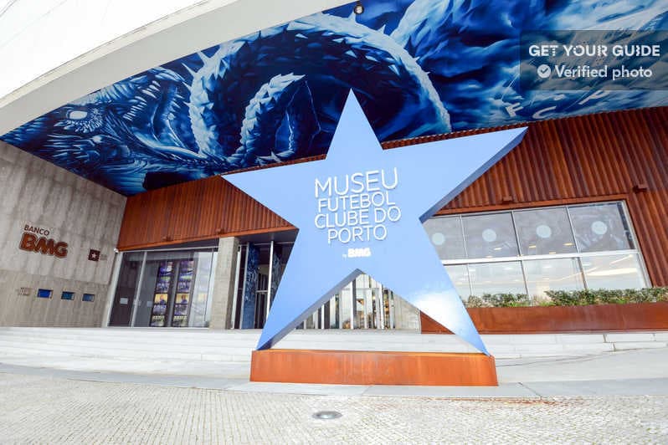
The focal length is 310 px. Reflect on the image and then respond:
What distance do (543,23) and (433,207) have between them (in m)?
6.60

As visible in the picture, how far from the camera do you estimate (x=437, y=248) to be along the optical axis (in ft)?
34.8

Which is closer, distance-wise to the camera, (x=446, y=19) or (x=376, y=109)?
(x=446, y=19)

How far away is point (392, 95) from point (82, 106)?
31.0ft

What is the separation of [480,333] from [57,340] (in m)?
11.3

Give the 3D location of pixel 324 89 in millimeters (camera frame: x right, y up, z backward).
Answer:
(-287, 3977, -9242)

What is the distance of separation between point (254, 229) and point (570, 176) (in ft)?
36.6

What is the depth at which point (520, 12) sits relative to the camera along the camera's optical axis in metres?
7.07

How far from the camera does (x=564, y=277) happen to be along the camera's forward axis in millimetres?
9328

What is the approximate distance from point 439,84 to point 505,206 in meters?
4.42

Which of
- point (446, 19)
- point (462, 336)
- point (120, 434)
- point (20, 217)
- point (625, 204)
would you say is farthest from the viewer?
point (20, 217)

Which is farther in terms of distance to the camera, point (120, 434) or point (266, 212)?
point (266, 212)

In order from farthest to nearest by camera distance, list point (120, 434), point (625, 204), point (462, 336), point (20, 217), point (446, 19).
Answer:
1. point (20, 217)
2. point (625, 204)
3. point (446, 19)
4. point (462, 336)
5. point (120, 434)

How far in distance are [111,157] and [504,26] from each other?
14080 millimetres

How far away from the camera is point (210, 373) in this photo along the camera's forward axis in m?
4.86

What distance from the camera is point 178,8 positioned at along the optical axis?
5.73m

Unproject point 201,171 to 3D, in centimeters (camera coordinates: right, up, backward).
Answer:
(-571, 218, -1334)

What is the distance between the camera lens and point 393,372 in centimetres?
351

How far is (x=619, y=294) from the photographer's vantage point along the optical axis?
667 cm

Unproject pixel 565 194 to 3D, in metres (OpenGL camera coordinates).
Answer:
(7.21, 0.87, -9.66)

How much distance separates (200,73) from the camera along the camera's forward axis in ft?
27.7

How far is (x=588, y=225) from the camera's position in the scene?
955cm

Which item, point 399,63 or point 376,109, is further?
point 376,109
